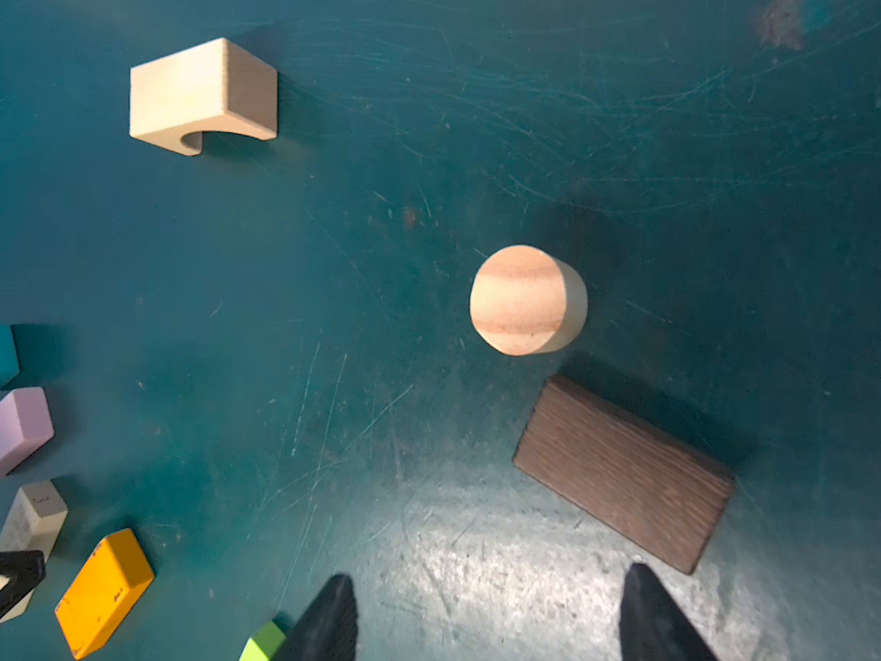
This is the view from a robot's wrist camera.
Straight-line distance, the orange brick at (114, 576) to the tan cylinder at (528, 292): 24.9 centimetres.
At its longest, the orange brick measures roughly 6.0 centimetres.
